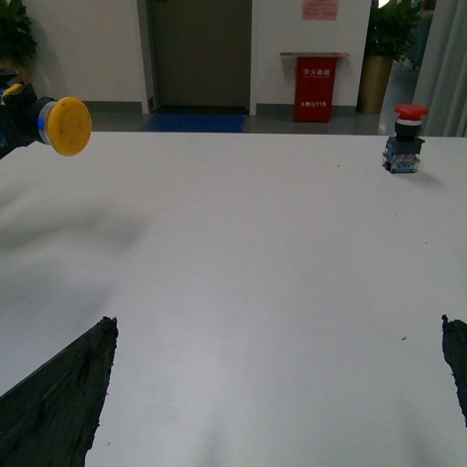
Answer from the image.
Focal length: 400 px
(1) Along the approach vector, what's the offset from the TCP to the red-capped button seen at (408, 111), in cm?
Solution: The along-axis distance from the fingertips to the red-capped button seen at (408, 111) works out to 38.7 cm.
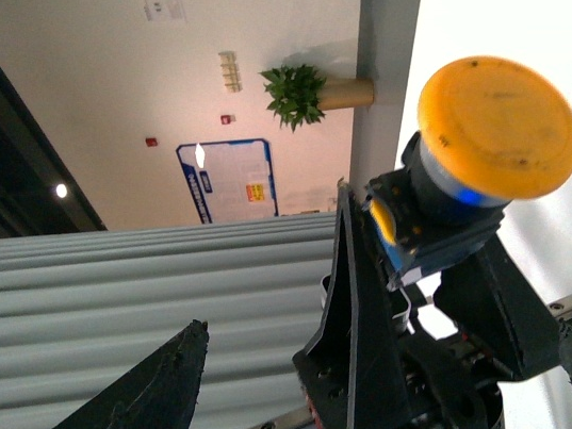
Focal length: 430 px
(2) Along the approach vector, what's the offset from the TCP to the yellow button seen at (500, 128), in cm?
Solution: The along-axis distance from the fingertips to the yellow button seen at (500, 128) works out to 1.4 cm.
